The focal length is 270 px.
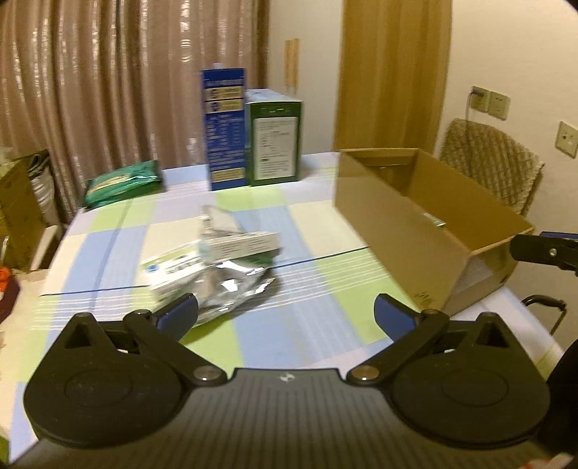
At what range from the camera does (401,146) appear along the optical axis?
36.70 inches

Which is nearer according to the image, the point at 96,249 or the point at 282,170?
the point at 96,249

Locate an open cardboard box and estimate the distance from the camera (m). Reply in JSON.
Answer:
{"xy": [415, 231], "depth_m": 0.328}

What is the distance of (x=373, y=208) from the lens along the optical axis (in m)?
0.419

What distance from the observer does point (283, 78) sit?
3.661 ft

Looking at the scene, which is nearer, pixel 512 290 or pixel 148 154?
pixel 512 290

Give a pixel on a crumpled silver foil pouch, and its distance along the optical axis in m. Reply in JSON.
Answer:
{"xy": [231, 288], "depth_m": 0.348}

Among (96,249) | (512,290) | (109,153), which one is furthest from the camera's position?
(109,153)

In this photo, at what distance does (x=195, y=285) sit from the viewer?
12.55 inches

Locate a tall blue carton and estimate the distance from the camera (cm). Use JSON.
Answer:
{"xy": [223, 128], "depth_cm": 53.5}

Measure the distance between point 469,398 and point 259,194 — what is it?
22.92 inches

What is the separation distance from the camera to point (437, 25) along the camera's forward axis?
2.189ft

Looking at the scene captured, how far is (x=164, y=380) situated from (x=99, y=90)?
159.0 cm

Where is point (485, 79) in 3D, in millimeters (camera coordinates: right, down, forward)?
(709, -539, 649)

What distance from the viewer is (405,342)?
0.073 m

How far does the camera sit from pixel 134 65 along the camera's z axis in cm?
106.1

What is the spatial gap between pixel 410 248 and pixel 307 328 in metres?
0.176

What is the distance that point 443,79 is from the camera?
811 mm

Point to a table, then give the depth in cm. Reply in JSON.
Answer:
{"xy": [318, 335], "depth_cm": 31.4}

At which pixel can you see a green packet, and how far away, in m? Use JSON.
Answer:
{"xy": [123, 182], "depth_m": 0.545}

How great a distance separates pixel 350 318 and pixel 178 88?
1.453 metres

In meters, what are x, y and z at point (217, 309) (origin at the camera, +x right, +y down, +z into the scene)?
(-0.087, 0.100, 0.322)

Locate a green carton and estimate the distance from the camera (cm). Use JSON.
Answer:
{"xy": [273, 139], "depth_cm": 57.9}
